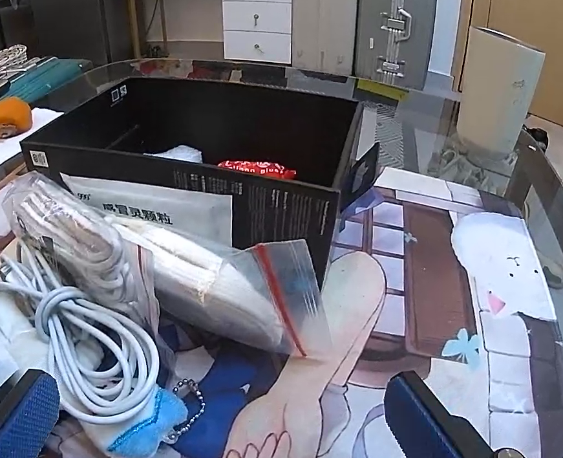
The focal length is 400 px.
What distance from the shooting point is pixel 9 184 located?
28.4 centimetres

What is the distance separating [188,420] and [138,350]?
4.5 cm

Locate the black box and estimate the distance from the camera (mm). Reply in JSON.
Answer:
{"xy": [203, 184], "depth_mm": 172}

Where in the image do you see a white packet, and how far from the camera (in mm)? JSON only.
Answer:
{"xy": [144, 210], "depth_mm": 162}

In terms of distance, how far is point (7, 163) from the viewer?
31.9 centimetres

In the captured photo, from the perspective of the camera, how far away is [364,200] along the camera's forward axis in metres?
0.288

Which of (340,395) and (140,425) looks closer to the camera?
(140,425)

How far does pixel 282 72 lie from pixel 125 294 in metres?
0.500

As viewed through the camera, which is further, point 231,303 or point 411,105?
point 411,105

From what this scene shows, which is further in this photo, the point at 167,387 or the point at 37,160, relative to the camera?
the point at 37,160

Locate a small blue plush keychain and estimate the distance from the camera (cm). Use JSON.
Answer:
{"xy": [151, 420], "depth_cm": 12.7}

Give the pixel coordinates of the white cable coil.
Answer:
[99,354]

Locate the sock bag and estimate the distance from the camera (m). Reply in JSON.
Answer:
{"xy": [177, 269], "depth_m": 0.142}

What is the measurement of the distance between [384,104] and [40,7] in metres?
2.317

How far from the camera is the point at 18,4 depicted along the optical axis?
1854 mm

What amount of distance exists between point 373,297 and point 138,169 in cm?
13.9

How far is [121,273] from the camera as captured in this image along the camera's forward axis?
0.442 feet

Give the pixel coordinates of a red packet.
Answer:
[255,168]

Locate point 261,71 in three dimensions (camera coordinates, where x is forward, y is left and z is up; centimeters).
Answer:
(55.4, 2.4, 23.2)

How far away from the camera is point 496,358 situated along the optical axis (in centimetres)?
18.3

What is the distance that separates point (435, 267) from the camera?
0.236m

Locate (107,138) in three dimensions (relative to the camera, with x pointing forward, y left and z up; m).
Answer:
(0.264, 0.124, 0.068)

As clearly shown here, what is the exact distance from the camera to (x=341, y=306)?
20.6 cm
